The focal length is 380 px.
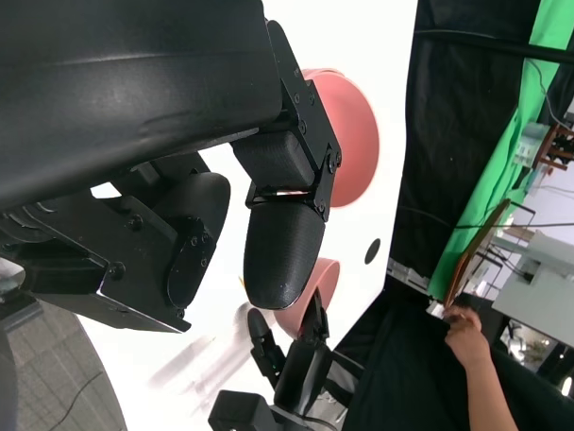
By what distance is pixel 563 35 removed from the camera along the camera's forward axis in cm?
76.9

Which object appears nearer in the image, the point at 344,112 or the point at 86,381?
the point at 344,112

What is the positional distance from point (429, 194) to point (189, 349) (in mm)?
824

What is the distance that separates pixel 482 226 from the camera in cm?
103.9

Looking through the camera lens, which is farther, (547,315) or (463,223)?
(547,315)

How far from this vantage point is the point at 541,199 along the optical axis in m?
1.798

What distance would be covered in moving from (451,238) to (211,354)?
2.692 ft

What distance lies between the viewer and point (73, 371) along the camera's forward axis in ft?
3.821

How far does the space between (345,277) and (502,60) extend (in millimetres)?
562

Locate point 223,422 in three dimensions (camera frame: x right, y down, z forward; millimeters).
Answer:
(-56, 182, 330)

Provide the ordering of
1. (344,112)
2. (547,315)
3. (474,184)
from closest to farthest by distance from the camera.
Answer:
(344,112), (474,184), (547,315)

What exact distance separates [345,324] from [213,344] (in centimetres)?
42.2

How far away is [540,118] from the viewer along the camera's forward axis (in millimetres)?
1001

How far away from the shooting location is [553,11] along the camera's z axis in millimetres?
694

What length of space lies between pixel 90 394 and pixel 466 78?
4.812ft

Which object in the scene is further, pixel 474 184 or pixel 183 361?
pixel 474 184

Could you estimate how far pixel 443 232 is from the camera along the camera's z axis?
106.7 centimetres

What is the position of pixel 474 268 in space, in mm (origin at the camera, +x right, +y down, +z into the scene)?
(684, 195, 1356)

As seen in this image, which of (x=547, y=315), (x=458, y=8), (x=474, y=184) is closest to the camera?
(x=458, y=8)

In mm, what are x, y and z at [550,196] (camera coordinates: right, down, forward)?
(1262, -93, 1765)

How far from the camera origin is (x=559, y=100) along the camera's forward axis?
104.7cm

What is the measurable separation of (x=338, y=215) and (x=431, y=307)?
2.802ft

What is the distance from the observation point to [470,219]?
99.3 cm
